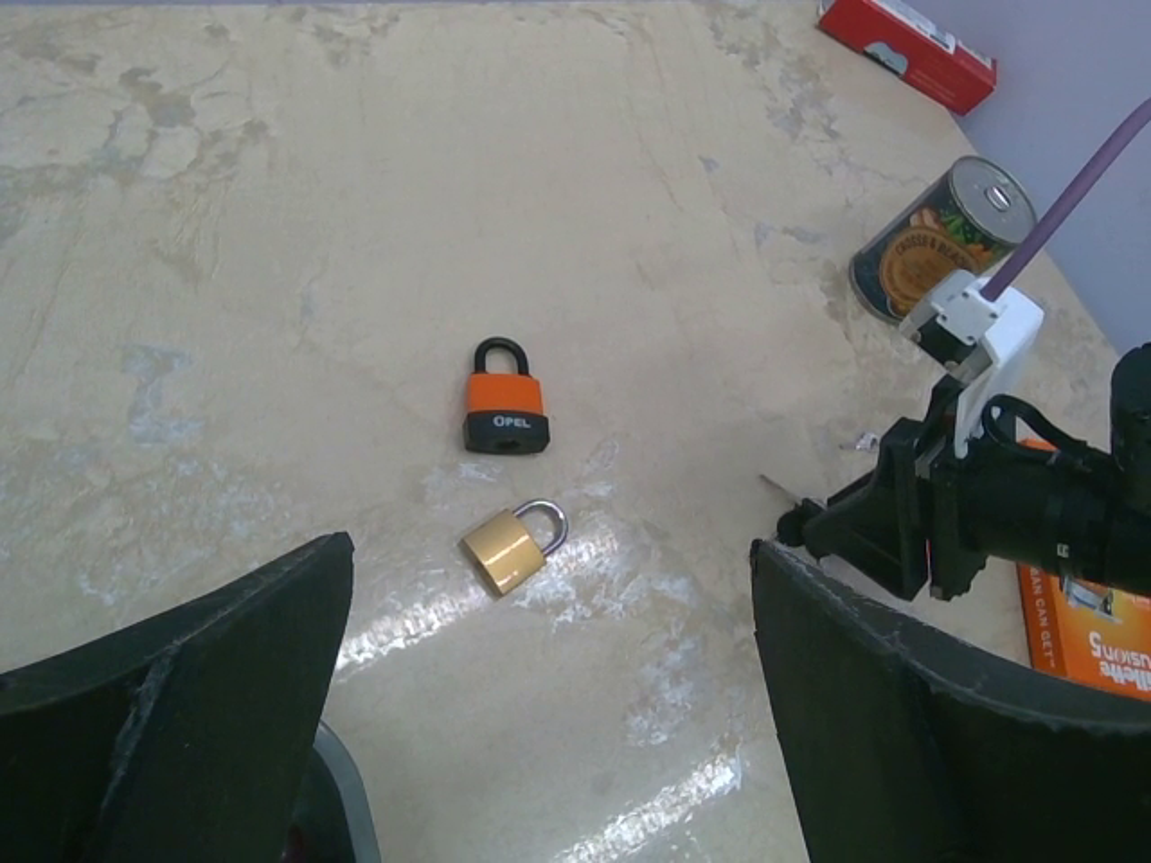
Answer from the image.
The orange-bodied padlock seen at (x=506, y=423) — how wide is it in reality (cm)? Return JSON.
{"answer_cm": 4.0}
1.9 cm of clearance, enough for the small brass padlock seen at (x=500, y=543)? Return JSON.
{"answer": false}
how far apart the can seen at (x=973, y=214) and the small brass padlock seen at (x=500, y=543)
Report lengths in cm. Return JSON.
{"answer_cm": 37.6}
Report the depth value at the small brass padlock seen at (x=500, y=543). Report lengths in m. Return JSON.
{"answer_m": 0.364}
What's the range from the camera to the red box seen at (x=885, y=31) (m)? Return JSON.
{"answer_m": 0.671}
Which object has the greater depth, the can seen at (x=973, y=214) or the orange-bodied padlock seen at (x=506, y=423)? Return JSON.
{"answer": "can"}
